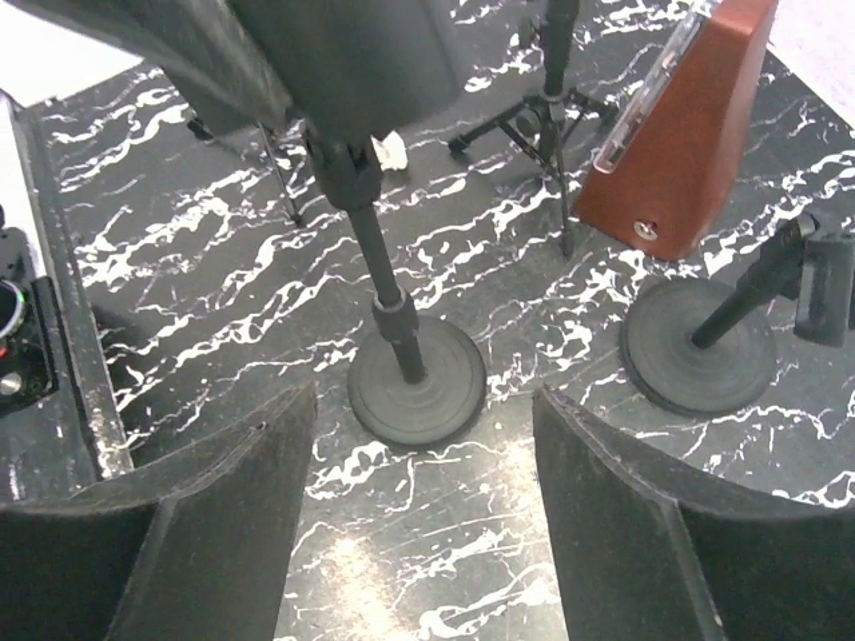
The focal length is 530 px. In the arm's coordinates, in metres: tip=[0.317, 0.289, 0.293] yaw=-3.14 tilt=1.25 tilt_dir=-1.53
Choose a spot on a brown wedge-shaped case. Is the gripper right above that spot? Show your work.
Brown wedge-shaped case: at (681, 134)
Spot straight below the gripper: (467, 486)
Gap right in the picture ≈ 0.152 m
Gap up in the picture ≈ 0.209 m
Picture right, in the arm's axes = (cos(yaw), sin(yaw)) = (cos(-3.14), sin(-3.14)) = (-1.000, -0.002)
Picture up, in the arm's axes = (-sin(yaw), cos(yaw)) = (0.002, -1.000)
Move = gap right × picture right + gap up × picture up = 0.152 × (-1.000, -0.002) + 0.209 × (0.002, -1.000) = (-0.152, -0.209) m
Goal = tip + move = (0.317, 0.289) + (-0.152, -0.209) = (0.165, 0.080) m
Length of the move = √((-0.152)² + (-0.209)²) = 0.258 m
Lined up (within 0.02 m)? 0.258 ≥ 0.02, so no
